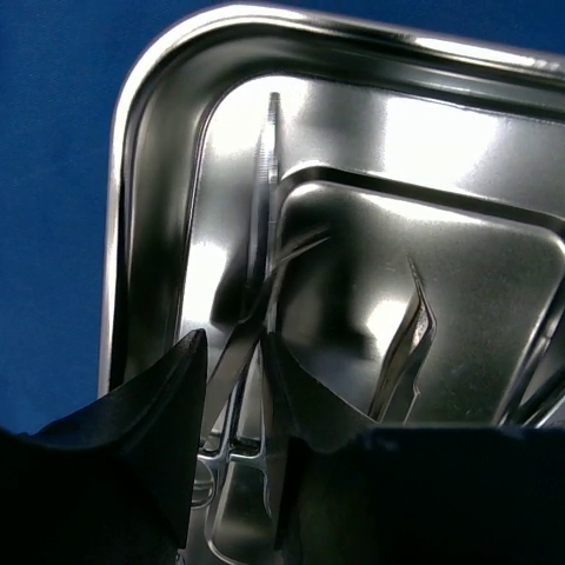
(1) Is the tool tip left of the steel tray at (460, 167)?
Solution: yes
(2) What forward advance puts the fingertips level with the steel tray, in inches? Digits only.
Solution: 1.1
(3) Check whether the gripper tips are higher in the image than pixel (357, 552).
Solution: yes
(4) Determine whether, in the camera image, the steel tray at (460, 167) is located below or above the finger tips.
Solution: above
